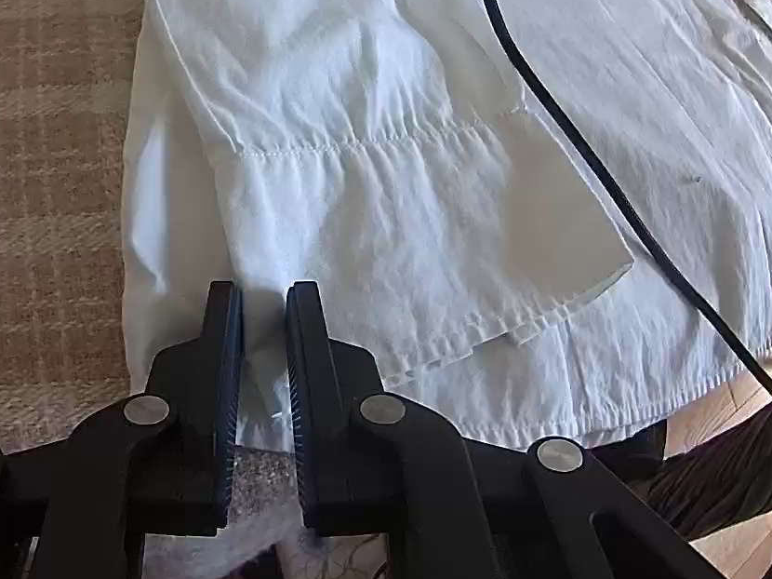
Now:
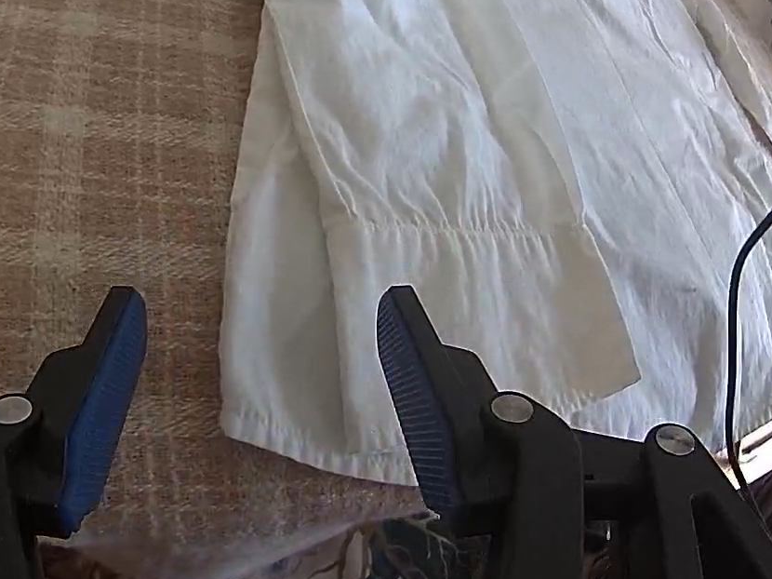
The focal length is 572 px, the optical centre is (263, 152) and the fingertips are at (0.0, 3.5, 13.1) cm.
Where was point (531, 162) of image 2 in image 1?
[458, 51]
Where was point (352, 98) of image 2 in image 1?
[228, 7]
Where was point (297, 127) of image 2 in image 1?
[165, 58]
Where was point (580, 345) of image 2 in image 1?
[548, 244]
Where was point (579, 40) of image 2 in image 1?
out of view
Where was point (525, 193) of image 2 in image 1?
[454, 85]
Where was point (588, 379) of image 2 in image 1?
[566, 283]
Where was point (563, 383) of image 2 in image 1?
[533, 292]
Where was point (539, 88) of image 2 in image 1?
out of view
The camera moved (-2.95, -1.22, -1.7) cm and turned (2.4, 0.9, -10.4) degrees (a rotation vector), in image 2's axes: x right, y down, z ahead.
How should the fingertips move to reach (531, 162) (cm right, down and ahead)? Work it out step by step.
Match in image 1: (458, 51)
Lens distortion: too large to triangulate
Depth ≈ 19.6 cm
Right of the camera ≈ 10.0 cm
Down from the camera ≈ 0.4 cm
Offset = (right, down, depth) - fingertips = (10.0, 0.4, 19.6) - (0.0, 3.5, 13.1) = (10.0, -3.1, 6.5) cm
Between the fingers? no
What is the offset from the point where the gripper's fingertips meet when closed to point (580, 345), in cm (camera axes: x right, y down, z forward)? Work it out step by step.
Match in image 1: (548, 244)
Lens distortion: too large to triangulate
Depth ≈ 15.4 cm
Right of the camera ≈ 10.1 cm
Down from the camera ≈ 6.1 cm
Offset = (right, down, depth) - fingertips = (10.1, 6.1, 15.4) - (0.0, 3.5, 13.1) = (10.1, 2.6, 2.3) cm
Between the fingers? no
